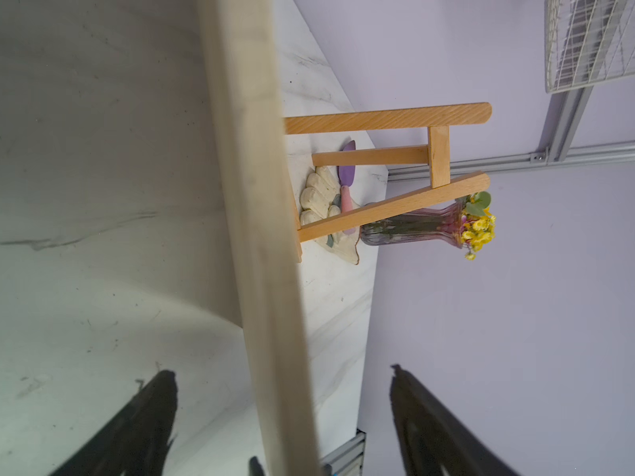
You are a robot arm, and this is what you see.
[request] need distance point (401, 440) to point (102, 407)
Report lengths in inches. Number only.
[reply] 10.1
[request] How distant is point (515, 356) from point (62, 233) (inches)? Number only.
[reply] 32.9
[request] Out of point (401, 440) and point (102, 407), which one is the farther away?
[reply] point (102, 407)
